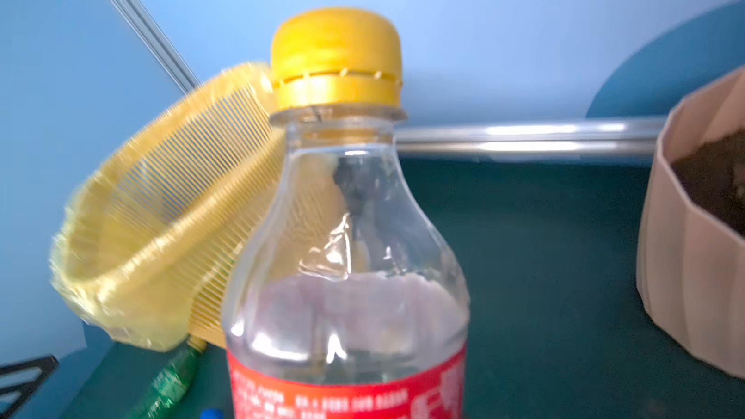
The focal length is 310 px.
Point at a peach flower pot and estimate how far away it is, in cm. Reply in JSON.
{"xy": [711, 275], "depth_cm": 20.9}
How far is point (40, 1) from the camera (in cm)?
53.4
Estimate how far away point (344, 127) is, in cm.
6.6
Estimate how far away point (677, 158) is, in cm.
27.6
